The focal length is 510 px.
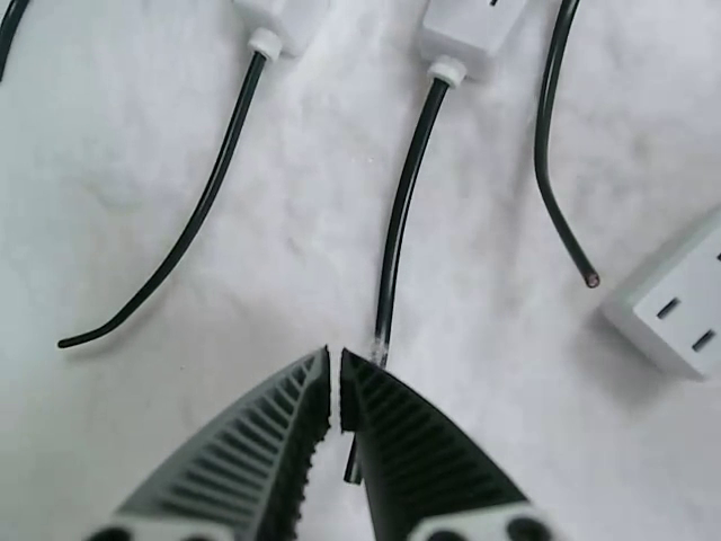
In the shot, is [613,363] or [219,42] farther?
[219,42]

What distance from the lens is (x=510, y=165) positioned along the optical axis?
0.155 m

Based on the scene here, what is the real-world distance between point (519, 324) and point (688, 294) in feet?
0.150

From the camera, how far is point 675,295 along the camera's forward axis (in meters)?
0.142

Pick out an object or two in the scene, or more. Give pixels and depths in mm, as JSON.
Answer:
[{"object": "socket", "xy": [677, 315], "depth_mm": 142}]

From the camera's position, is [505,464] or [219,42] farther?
[219,42]

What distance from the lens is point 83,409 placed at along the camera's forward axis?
6.91 inches

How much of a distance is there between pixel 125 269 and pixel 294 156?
0.229 feet

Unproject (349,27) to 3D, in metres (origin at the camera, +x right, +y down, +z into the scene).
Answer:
(0.000, -0.076, 0.165)

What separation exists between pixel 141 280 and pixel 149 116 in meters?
0.056

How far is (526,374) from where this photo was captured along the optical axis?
152 millimetres

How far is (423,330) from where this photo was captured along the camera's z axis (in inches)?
6.19

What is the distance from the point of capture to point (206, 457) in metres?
0.091

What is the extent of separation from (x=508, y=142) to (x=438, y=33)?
38 millimetres

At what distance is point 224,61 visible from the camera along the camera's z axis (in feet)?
0.568

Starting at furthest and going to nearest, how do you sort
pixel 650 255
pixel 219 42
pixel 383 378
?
pixel 219 42 > pixel 650 255 > pixel 383 378

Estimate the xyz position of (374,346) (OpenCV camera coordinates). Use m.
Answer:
(0.008, 0.025, 0.159)

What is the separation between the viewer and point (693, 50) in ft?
0.484
